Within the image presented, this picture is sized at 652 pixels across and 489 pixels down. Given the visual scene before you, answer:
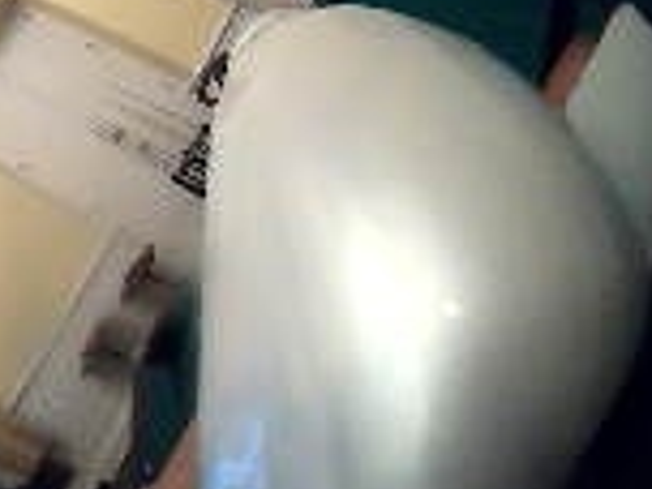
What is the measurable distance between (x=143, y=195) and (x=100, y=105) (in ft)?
2.813

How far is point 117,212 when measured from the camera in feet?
7.593

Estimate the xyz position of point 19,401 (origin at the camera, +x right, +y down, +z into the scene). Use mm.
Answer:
(-1726, 1274, 1601)

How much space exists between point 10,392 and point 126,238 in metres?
1.422

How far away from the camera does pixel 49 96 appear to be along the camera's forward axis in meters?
1.820

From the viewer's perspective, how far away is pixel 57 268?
1.850 meters

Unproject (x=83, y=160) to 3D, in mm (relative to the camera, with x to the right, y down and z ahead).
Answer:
(-1830, -586, 2091)

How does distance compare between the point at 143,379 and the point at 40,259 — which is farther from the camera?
the point at 40,259

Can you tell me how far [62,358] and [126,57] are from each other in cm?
247.3

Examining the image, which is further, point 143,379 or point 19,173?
point 19,173

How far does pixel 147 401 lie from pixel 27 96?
269.8cm

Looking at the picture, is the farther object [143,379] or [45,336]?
[45,336]

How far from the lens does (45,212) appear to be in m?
1.782

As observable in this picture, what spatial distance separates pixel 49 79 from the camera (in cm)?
178.6

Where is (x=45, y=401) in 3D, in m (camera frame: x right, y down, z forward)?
(-1.598, 1.248, 1.719)

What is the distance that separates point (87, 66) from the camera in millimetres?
1948

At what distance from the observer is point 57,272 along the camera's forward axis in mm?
1852

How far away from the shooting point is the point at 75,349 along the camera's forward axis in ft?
6.193

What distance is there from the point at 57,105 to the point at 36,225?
106.8cm

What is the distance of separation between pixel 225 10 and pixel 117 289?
226.5 centimetres

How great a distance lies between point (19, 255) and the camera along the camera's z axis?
65.32 inches
